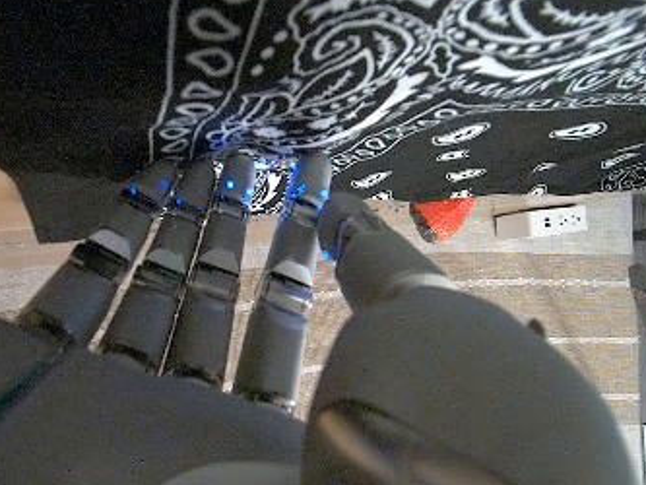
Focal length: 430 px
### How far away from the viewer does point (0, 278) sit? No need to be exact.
53 centimetres.

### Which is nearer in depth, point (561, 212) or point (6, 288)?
Point (6, 288).

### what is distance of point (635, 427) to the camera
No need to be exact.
102 centimetres.

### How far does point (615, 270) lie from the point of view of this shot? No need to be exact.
103 centimetres.

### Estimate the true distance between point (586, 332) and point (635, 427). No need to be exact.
22 centimetres.

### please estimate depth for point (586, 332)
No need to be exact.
101 centimetres.

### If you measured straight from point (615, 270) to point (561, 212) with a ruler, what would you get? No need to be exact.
23 centimetres.

